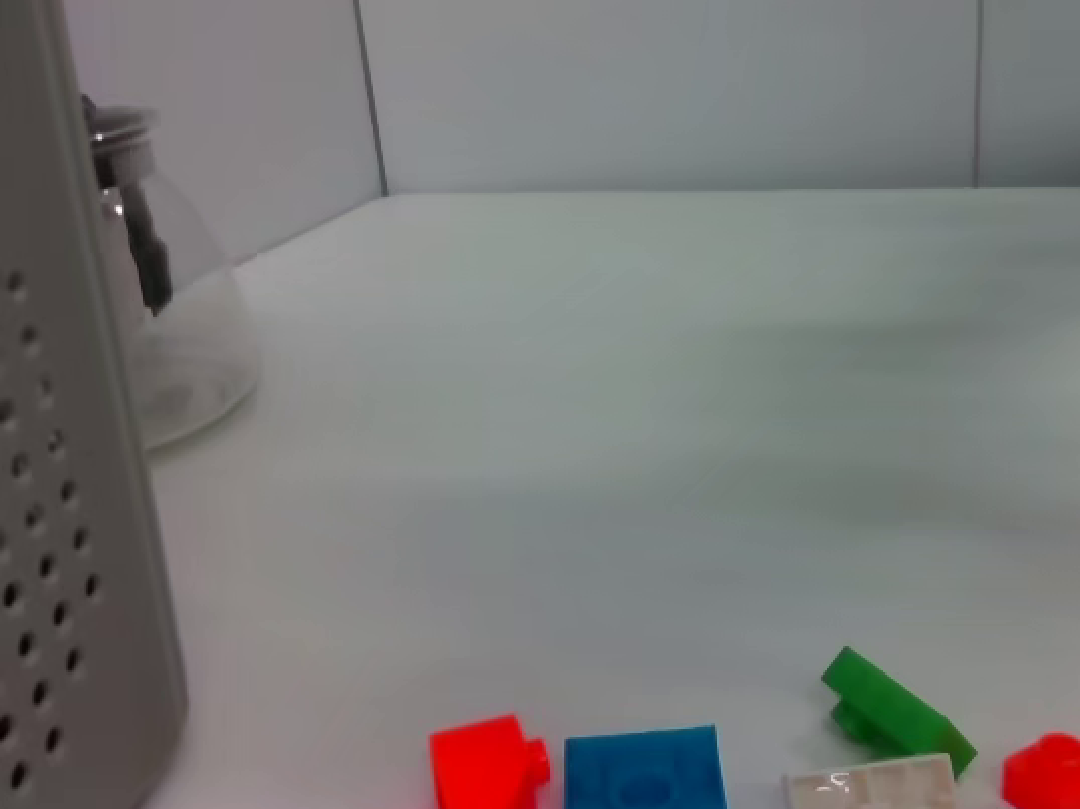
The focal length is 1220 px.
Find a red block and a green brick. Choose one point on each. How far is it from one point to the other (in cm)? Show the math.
Red block: at (488, 771), depth ~ 24.6 cm
Green brick: at (880, 715), depth ~ 25.8 cm
Offset across the image ~ 8.1 cm
Depth offset = 25.8 - 24.6 = 1.2 cm
Distance = sqrt(offset across the image**2 + depth offset**2) = sqrt(8.1**2 + 1.2**2) = 8.2 cm
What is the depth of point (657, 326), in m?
0.539
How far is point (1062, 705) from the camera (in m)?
0.276
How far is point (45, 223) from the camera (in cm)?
22.3
